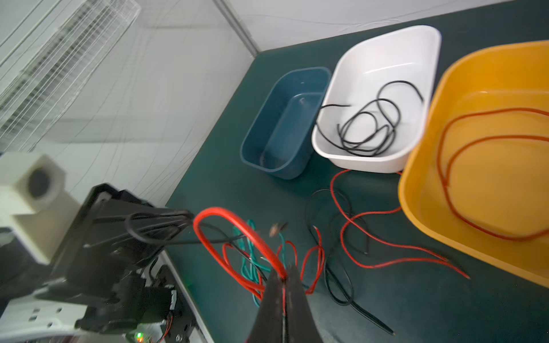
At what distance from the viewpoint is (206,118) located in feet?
2.395

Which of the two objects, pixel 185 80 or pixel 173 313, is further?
pixel 185 80

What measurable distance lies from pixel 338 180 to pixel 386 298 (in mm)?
175

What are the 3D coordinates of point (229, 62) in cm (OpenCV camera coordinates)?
(-21.0, -37.4, 74.4)

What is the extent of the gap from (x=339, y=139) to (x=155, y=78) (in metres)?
0.586

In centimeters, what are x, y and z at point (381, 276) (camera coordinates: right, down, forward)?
(13.2, 14.0, 25.8)

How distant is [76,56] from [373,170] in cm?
70.5

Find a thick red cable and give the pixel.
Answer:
(252, 237)

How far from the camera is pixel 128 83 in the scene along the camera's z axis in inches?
21.69

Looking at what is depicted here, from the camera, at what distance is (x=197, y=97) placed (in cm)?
69.1

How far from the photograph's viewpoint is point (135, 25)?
1.756ft

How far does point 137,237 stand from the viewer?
17.3cm

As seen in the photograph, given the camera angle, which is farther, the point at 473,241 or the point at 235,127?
the point at 235,127

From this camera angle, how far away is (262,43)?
2.487ft

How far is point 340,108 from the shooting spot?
1.301 ft

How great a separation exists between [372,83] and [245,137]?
0.295 meters

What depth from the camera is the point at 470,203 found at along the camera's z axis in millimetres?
239

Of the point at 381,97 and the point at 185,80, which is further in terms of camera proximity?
the point at 185,80
